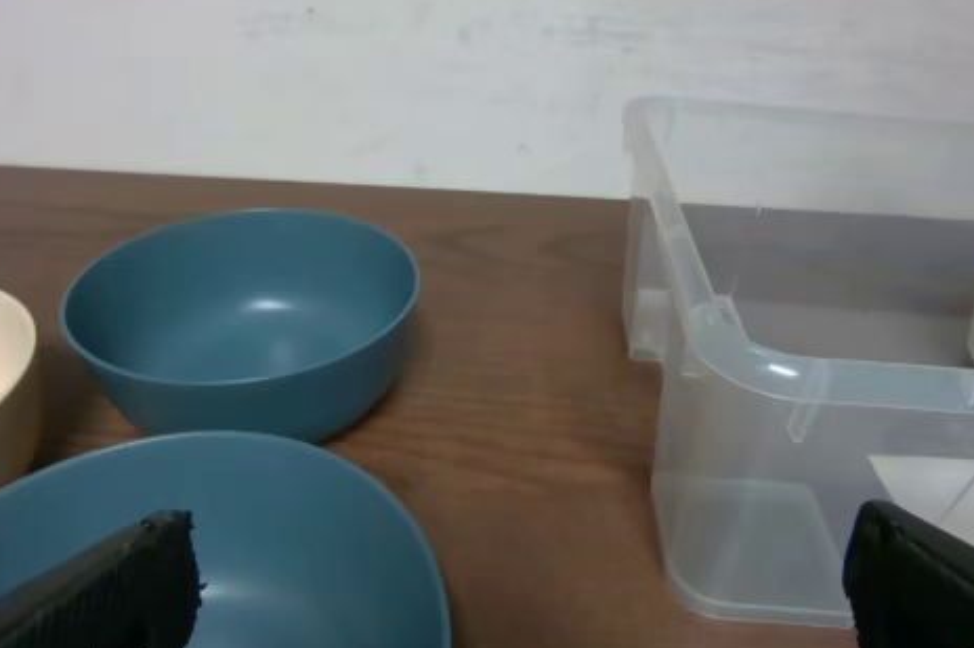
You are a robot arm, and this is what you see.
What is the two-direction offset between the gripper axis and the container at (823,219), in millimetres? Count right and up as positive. 204, -73
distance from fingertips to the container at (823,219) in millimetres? 409
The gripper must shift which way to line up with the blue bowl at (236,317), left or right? left
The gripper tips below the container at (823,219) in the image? yes
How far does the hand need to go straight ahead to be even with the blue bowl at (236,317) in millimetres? 285
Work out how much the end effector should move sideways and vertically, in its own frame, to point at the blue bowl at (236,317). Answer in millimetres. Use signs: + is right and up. -161, -113
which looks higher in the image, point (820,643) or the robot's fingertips the robot's fingertips
